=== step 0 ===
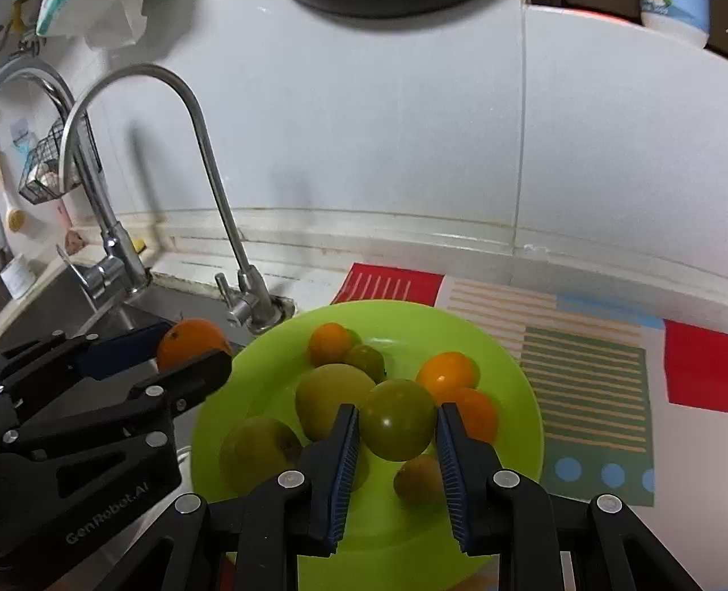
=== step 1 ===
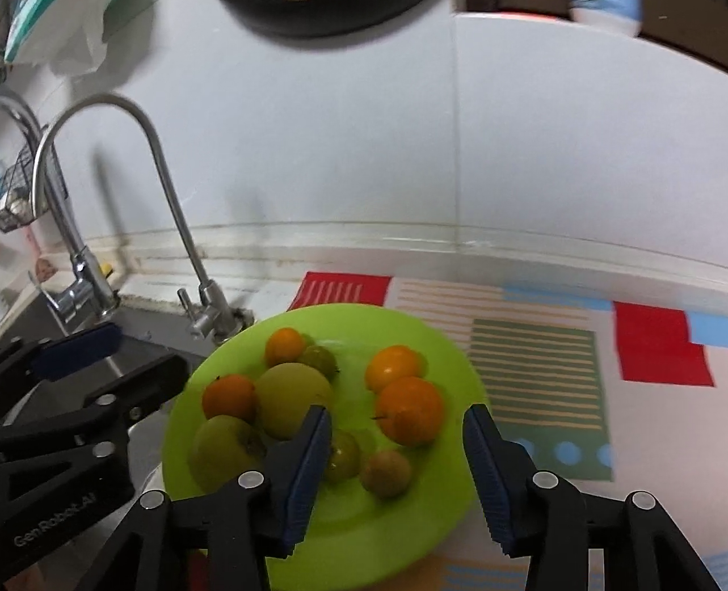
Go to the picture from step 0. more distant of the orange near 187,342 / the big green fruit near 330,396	the big green fruit
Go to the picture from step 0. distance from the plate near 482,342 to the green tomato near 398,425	0.143 metres
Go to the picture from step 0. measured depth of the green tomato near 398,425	0.107 metres
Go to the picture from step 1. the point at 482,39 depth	0.194 metres
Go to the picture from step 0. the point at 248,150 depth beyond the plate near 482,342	0.107 metres
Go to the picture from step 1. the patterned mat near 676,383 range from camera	0.187 metres
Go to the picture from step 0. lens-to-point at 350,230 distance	0.338 metres
